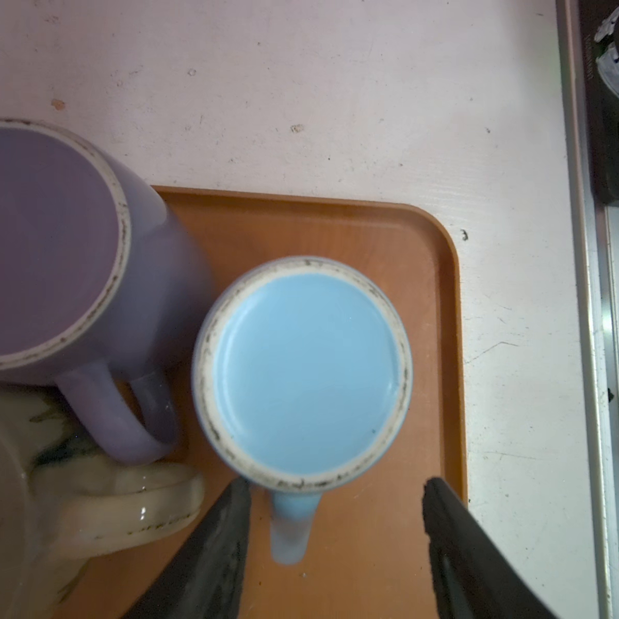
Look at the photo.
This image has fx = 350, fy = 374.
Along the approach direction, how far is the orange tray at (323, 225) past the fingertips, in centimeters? The orange tray at (323, 225) is 13.9 centimeters ahead.
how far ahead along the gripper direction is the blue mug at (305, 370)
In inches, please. Roughly 0.5 inches ahead of the tips.
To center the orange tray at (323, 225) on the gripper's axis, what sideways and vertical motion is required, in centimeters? You'd move 0.8 centimeters left and 3.5 centimeters up.
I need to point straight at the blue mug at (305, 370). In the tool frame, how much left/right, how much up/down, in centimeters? Move 0.9 centimeters left and 3.1 centimeters up.
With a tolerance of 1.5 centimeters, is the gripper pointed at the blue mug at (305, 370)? No
